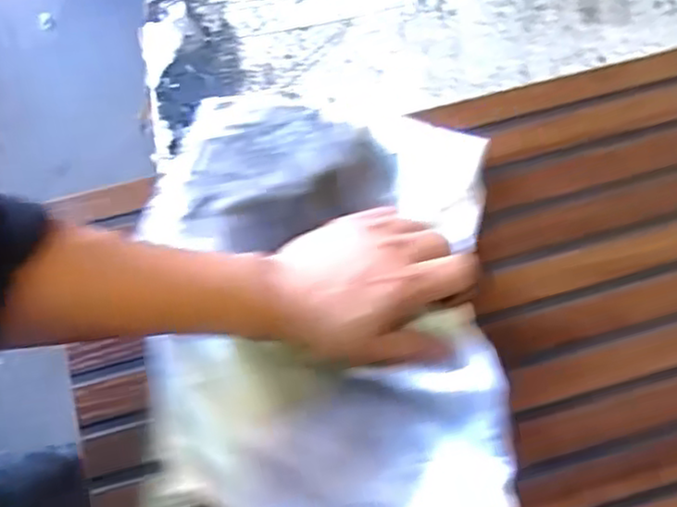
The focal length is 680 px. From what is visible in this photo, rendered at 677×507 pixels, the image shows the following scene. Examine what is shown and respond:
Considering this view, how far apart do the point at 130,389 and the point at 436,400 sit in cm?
18.6

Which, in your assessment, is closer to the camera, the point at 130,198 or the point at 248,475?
the point at 248,475

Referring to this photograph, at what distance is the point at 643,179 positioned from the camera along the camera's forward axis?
467mm

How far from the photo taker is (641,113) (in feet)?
1.587

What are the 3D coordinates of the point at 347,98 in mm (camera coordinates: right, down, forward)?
(7, -111, 493)

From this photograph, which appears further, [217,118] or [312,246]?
[217,118]

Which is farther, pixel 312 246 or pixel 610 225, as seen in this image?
pixel 610 225

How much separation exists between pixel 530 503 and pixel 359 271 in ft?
0.563

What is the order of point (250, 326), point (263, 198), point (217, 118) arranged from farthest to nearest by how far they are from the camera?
point (217, 118) → point (263, 198) → point (250, 326)

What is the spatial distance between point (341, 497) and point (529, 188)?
9.33 inches

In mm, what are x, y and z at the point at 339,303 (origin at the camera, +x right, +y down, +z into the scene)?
(1, 29, 385)

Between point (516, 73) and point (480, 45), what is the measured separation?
35 millimetres

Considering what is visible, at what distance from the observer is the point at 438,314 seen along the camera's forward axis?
1.387ft

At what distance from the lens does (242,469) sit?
0.396 m

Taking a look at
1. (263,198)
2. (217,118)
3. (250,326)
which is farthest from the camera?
(217,118)

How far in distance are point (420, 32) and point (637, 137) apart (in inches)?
6.88

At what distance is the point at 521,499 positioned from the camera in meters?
0.400

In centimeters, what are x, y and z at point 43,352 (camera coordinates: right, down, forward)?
(-53.6, 18.1, 124.1)

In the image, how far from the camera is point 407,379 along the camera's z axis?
39.9cm

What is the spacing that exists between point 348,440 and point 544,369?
131mm

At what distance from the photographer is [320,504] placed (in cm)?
39.0

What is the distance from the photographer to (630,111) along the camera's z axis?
0.484m

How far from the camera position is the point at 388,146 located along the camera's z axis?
0.464 meters
